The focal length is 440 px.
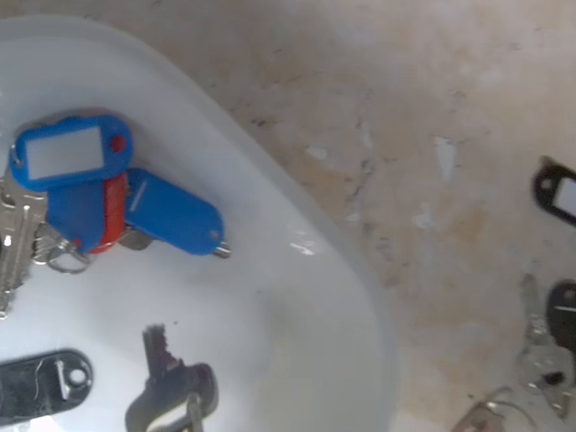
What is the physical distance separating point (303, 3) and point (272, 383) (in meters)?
0.154

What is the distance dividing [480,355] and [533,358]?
1.17 inches

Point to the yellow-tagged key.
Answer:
(169, 402)

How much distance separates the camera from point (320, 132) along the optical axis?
0.656 ft

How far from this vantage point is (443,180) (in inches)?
8.67

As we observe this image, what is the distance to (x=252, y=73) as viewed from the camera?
0.623 feet

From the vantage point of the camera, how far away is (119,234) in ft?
0.494

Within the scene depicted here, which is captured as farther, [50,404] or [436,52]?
[436,52]

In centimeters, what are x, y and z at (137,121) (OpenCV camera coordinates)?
(-5.2, -3.0, 14.3)

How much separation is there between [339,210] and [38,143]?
126 millimetres

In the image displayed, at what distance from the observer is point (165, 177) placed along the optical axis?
0.158 m

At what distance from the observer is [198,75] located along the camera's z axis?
0.596 ft

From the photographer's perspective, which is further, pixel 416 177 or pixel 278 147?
pixel 416 177

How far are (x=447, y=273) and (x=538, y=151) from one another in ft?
0.243

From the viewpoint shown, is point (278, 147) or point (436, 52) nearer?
point (278, 147)

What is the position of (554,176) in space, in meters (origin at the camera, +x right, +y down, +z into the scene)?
(0.127, -0.018, 0.241)

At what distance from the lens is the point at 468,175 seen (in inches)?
8.85

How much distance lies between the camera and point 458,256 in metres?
0.222
